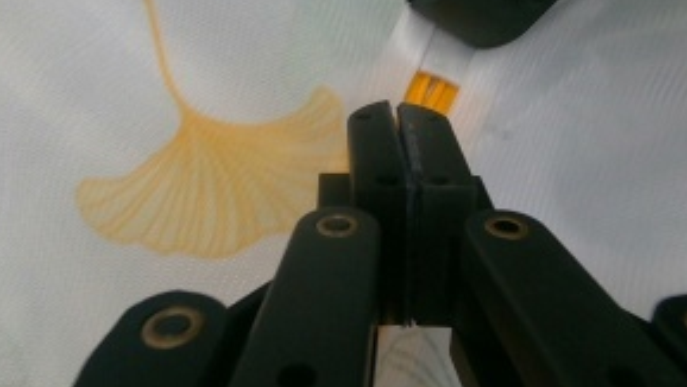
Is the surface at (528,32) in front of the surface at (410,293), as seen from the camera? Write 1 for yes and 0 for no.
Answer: 0
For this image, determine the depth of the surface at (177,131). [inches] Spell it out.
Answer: five inches
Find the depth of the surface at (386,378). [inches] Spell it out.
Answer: four inches
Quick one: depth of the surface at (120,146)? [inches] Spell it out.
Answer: five inches
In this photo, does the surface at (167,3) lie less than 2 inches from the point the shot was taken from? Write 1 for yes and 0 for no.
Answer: 0
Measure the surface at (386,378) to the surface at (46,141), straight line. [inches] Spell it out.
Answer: four inches
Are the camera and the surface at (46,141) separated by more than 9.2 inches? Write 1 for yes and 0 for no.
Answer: 0
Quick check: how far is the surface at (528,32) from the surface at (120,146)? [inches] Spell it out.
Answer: four inches
